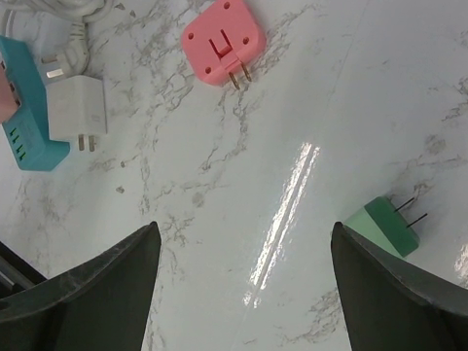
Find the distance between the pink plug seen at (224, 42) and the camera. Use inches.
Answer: Approximately 12.1 in.
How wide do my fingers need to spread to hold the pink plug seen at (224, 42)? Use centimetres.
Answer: About 6.6 cm across.
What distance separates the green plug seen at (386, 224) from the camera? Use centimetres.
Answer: Around 24.5 cm.
